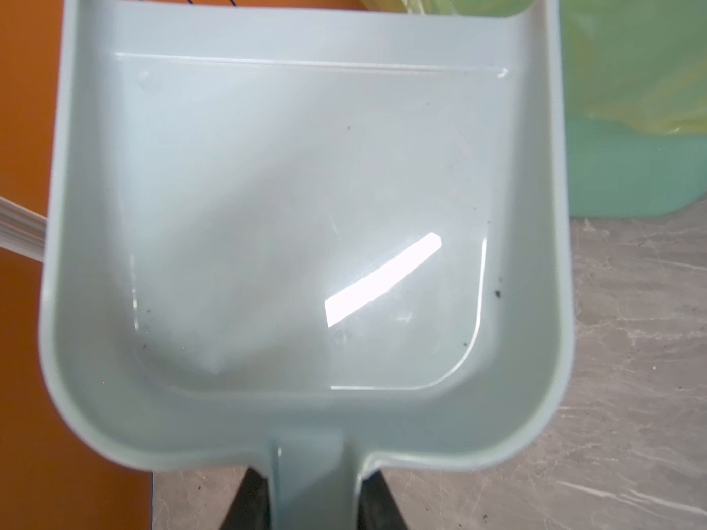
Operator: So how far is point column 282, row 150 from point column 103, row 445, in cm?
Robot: 8.2
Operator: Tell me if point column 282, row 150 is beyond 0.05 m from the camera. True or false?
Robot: True.
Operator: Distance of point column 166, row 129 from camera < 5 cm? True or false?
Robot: False.
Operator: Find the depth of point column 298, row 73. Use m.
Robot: 0.102
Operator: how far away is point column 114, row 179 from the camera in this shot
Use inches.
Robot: 3.6
